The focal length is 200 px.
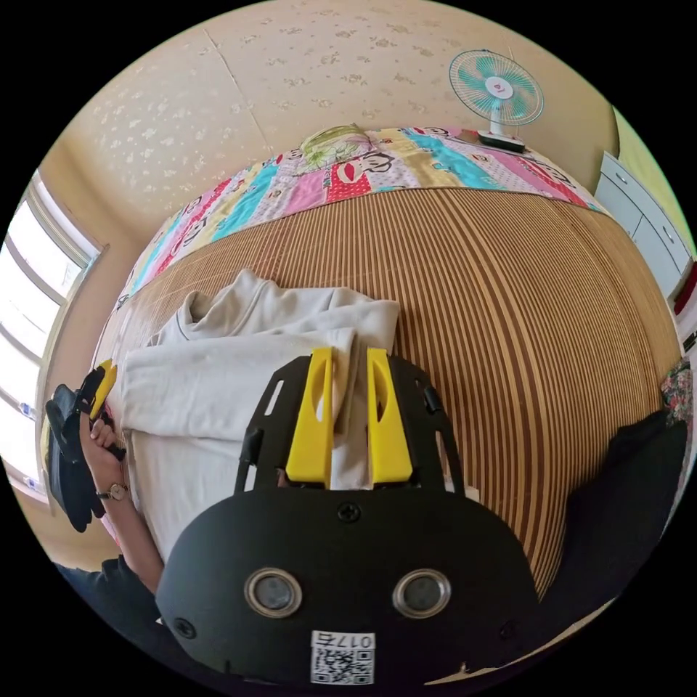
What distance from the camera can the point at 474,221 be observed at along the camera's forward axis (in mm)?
325

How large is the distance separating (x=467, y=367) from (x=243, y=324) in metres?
0.36

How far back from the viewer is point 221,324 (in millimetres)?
327

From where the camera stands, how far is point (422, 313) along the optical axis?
0.896 ft

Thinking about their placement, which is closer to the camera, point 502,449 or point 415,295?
point 502,449

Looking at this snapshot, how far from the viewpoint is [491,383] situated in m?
0.22

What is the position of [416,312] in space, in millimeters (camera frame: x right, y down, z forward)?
(95, -62, 276)

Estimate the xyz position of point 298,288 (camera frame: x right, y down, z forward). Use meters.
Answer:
(-0.090, -0.119, 0.339)

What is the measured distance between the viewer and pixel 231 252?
470mm

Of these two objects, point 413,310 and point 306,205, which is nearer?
point 413,310

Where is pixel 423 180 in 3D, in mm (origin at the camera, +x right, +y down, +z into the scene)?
(210, -497, 424)

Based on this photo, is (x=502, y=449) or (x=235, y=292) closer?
(x=502, y=449)

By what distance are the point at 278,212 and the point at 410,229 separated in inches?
17.66

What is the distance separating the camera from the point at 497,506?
160 mm

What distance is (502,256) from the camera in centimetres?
27.9

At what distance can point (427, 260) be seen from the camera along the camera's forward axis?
0.31 metres

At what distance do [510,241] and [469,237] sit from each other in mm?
93

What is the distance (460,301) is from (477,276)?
0.07 metres

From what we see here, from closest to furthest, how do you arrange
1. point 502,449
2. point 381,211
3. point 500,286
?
point 502,449 < point 500,286 < point 381,211

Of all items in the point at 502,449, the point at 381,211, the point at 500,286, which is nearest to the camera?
the point at 502,449

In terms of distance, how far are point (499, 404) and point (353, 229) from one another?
16.36 inches

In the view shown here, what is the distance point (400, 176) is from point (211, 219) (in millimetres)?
817

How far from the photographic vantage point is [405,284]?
298mm
